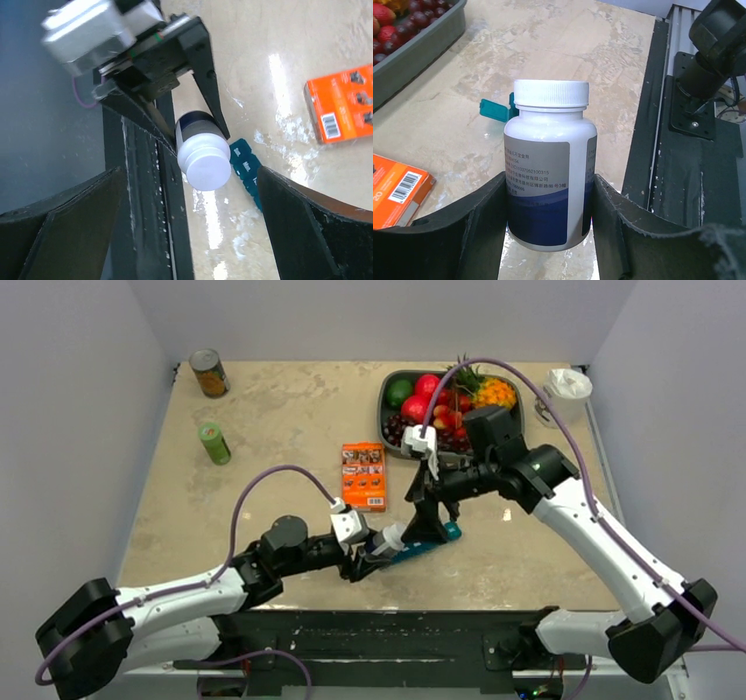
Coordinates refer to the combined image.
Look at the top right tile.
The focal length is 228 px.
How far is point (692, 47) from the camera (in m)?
0.47
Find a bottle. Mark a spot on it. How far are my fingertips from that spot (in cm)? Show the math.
Where the fingertips would meet: pixel (550, 179), depth ≈ 14.8 cm
Bottle: pixel (546, 175), depth ≈ 10.5 cm
Ahead = object depth - fingertip depth = 10.5 - 14.8 = -4.3 cm
Right of the fingertips ≈ 0.1 cm
Down from the fingertips ≈ -0.9 cm
Distance = sqrt(ahead^2 + right^2 + down^2) = sqrt((-4.3)^2 + 0.1^2 + (-0.9)^2) = 4.4 cm
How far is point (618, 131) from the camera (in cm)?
34.9
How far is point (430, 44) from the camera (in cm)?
35.6
